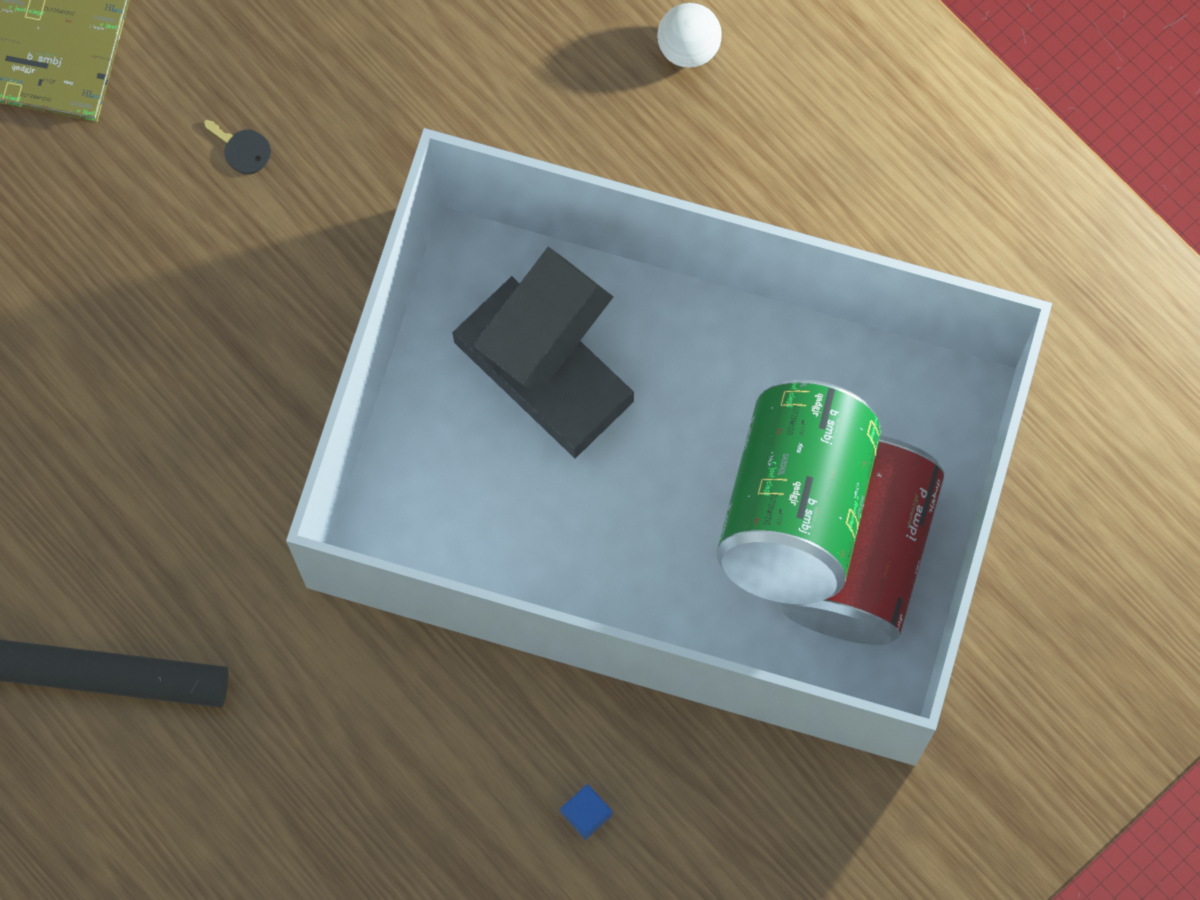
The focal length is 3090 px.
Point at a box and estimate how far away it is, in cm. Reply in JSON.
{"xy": [543, 320], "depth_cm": 183.2}
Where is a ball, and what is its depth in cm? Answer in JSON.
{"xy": [689, 35], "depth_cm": 191.4}
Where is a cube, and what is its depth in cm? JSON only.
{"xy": [586, 812], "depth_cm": 180.3}
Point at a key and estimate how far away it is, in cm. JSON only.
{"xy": [243, 149], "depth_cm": 193.3}
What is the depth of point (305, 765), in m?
1.833
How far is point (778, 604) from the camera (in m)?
1.854
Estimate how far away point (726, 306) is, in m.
1.904
